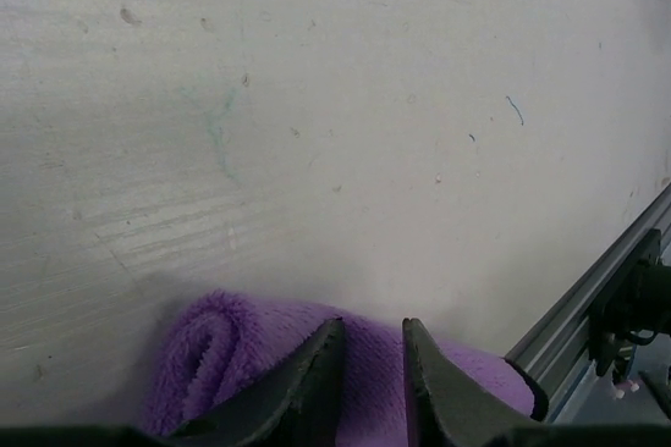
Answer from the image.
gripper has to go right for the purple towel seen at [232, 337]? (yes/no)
no
